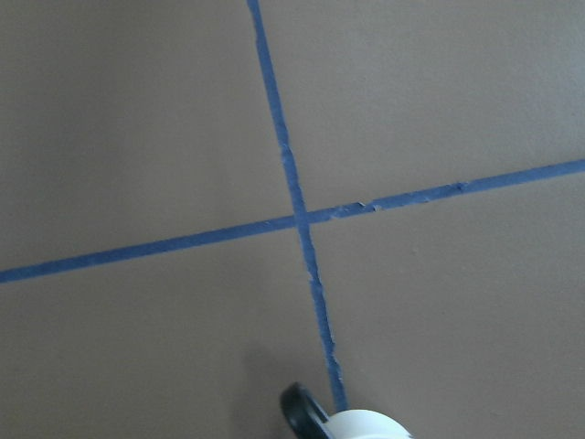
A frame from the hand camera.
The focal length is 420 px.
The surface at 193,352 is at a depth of 0.320 m.
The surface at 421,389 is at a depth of 0.311 m.
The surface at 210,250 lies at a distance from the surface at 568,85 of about 0.325 m.
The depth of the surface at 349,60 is 0.363 m.
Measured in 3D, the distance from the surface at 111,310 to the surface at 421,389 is 0.241 m.
